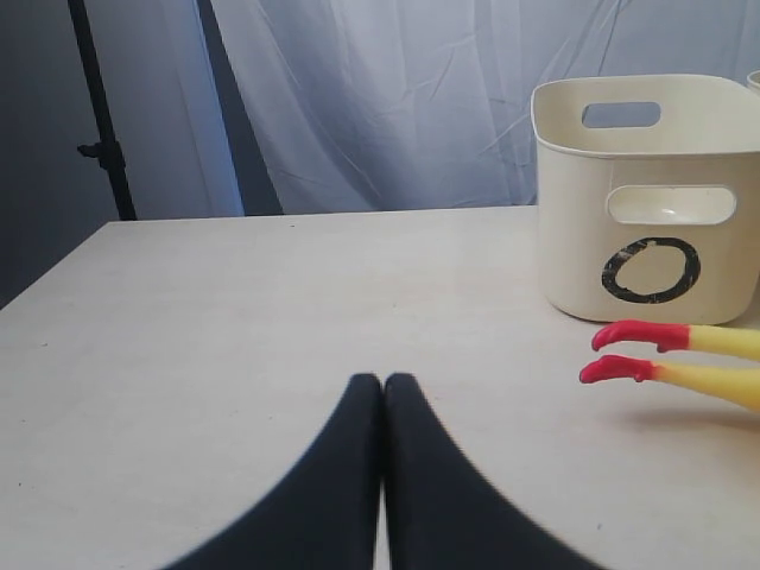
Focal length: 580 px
* **axial distance tip to the rubber chicken:** 0.20 m
* **the rubber chicken offset left or right:** Right 0.21 m
